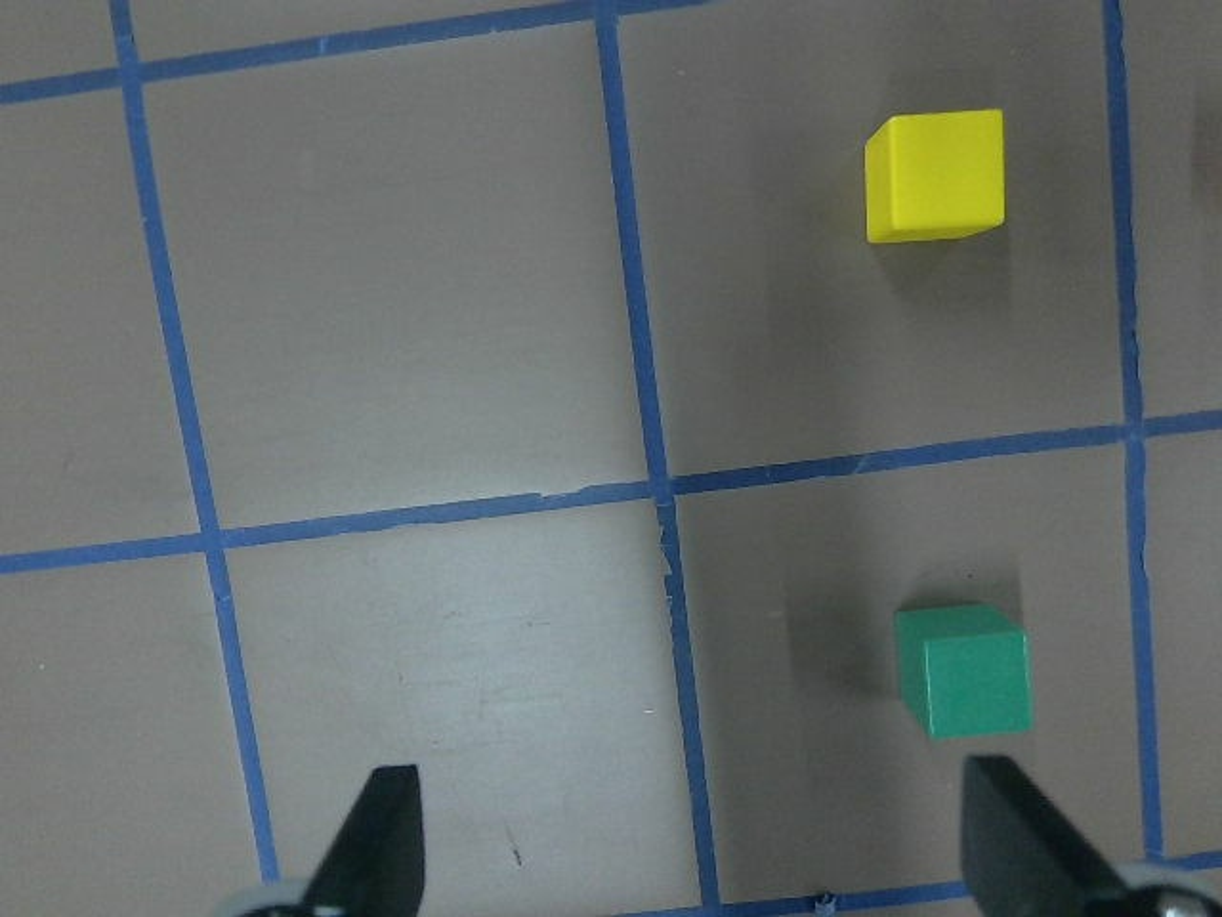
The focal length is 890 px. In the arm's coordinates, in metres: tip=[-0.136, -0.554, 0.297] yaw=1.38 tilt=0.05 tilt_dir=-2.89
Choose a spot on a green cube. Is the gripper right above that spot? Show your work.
Green cube: pixel (965, 669)
Where the gripper would land: (656, 530)
Gap right in the picture ≈ 0.143 m
Gap up in the picture ≈ -0.061 m
Picture right, in the arm's axes = (cos(yaw), sin(yaw)) = (cos(1.38), sin(1.38)) = (0.190, 0.982)
Picture up, in the arm's axes = (-sin(yaw), cos(yaw)) = (-0.982, 0.190)
Move = gap right · picture right + gap up · picture up = 0.143 · (0.190, 0.982) + (-0.061) · (-0.982, 0.190) = (0.087, 0.129) m
Goal = tip + move = (-0.136, -0.554) + (0.087, 0.129) = (-0.049, -0.425) m
Length of the move = √(0.087² + 0.129²) = 0.156 m
Lined up (within 0.02 m)? 0.156 ≥ 0.02, so no
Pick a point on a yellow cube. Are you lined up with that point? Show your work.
Yellow cube: pixel (936, 167)
Where the gripper would land: (656, 530)
Gap right in the picture ≈ 0.125 m
Gap up in the picture ≈ 0.167 m
Picture right, in the arm's axes = (cos(yaw), sin(yaw)) = (cos(1.38), sin(1.38)) = (0.190, 0.982)
Picture up, in the arm's axes = (-sin(yaw), cos(yaw)) = (-0.982, 0.190)
Move = gap right · picture right + gap up · picture up = 0.125 · (0.190, 0.982) + 0.167 · (-0.982, 0.190) = (-0.140, 0.154) m
Goal = tip + move = (-0.136, -0.554) + (-0.140, 0.154) = (-0.276, -0.400) m
Length of the move = √((-0.140)² + 0.154²) = 0.208 m
Lined up (within 0.02 m)? 0.208 ≥ 0.02, so no
